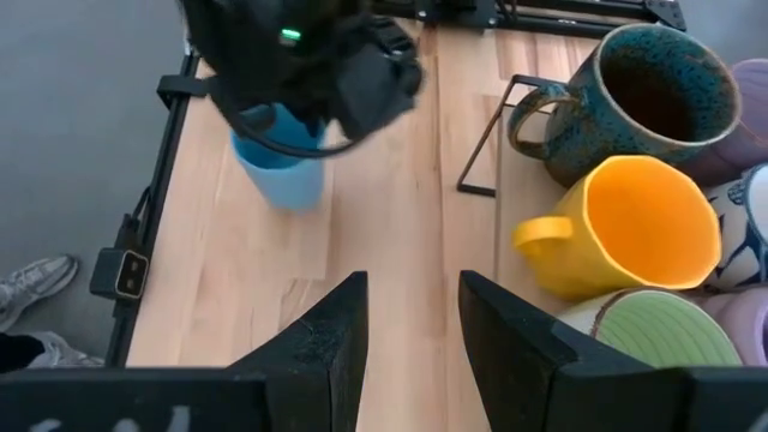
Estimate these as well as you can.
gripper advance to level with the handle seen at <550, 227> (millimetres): 129
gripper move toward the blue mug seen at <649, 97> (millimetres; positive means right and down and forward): (+195, -39, +212)
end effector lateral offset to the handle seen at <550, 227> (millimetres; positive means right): +95
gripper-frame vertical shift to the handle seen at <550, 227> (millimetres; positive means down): +34
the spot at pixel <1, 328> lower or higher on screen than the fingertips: lower
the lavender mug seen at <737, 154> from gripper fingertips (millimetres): 285
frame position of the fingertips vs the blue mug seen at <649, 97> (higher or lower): lower
